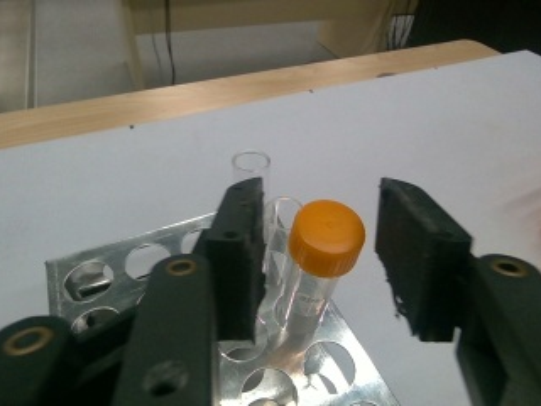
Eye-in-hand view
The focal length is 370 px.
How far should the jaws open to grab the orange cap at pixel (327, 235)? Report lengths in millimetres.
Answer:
Roughly 19 millimetres.
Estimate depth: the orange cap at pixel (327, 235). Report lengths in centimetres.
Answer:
Roughly 10.1 centimetres.
